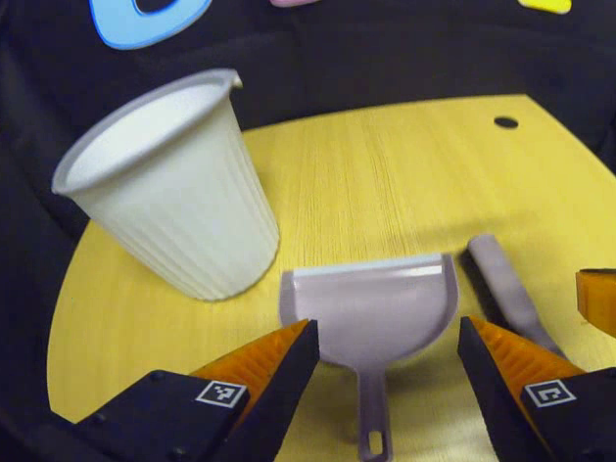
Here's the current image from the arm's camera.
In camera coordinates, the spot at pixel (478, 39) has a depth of 311 mm.
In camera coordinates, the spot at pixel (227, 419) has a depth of 69 mm.
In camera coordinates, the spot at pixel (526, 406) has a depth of 58 mm.
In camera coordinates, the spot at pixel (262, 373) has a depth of 102 mm.
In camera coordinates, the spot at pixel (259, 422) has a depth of 74 mm.
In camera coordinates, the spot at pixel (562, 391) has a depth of 55 mm.
